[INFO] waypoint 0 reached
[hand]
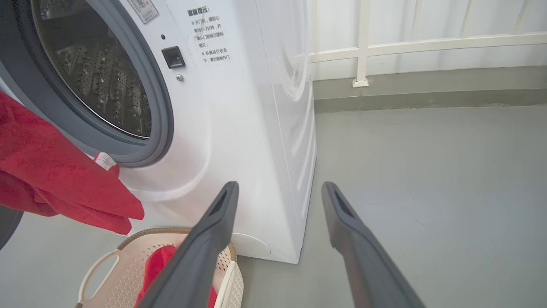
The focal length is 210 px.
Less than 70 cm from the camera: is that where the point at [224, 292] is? Yes
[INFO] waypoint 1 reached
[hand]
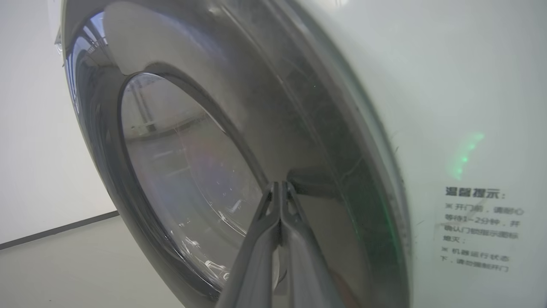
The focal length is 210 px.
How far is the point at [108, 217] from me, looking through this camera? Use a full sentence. Measured from the camera, the point at [108, 217] is 123.8 cm away.
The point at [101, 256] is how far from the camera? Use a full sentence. The point at [101, 256] is at a depth of 92.9 cm.
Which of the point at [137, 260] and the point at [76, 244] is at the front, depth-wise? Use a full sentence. Between the point at [76, 244] and the point at [137, 260], the nearer to the camera turns out to be the point at [137, 260].
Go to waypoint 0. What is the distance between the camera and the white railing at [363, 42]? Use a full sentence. Seen from the camera, the white railing at [363, 42] lies at a depth of 81.2 cm.
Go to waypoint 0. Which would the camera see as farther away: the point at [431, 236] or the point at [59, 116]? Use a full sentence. Comparing how far the point at [431, 236] and the point at [59, 116] are from the camera, the farther is the point at [431, 236].
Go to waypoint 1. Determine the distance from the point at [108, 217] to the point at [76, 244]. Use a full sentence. The actual distance between the point at [108, 217] and the point at [76, 244] is close to 21.1 cm.
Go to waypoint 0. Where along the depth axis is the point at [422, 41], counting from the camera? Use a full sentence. Along the camera's viewing axis, the point at [422, 41] is 77.6 cm out.
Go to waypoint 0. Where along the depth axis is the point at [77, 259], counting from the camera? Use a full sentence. The depth of the point at [77, 259] is 57.5 cm.
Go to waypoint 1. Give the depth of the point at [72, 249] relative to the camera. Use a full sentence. The z-distance from the camera to the point at [72, 249] is 100.9 cm.
